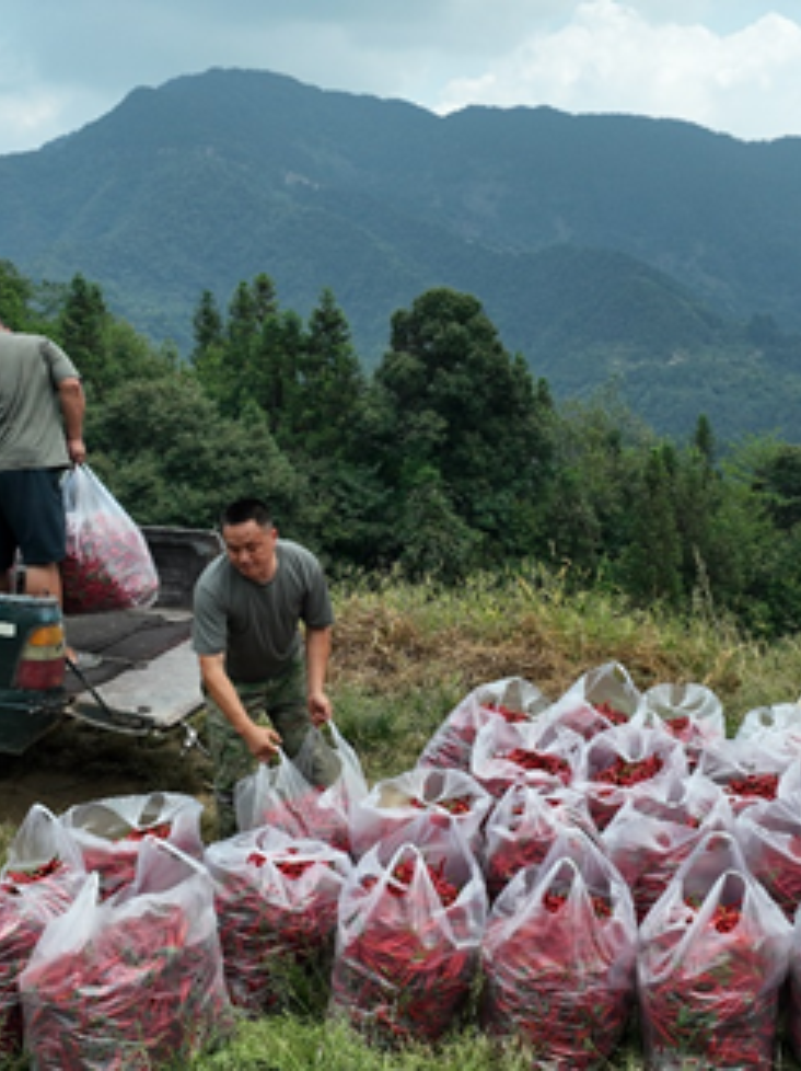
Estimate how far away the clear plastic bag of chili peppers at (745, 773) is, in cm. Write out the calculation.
Edges: (698, 771), (800, 771)
Physical span ≈ 37.6 cm
Apparent span = 800 - 698 = 102 px
Focal length ≈ 1200 px
Depth = focal length × physical span / apparent span = 1200 × 37.6 / 102 = 442.4 cm
